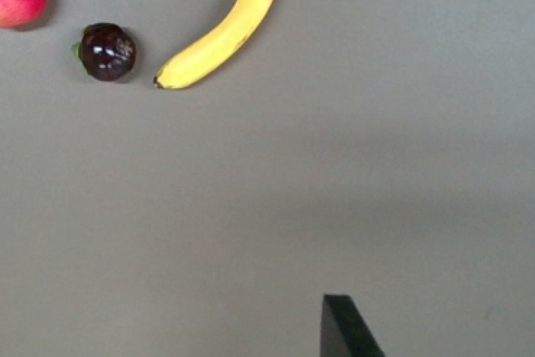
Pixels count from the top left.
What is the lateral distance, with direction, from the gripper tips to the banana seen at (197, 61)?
To line the gripper up with the banana seen at (197, 61), it needs to move 1.6 centimetres right.
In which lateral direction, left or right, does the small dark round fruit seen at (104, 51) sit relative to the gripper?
In the photo, the small dark round fruit seen at (104, 51) is found to the left of the gripper.
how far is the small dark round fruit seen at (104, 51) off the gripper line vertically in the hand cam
Looking through the wrist camera, the vertical separation between the gripper's forward line and the small dark round fruit seen at (104, 51) is 8.8 centimetres up.
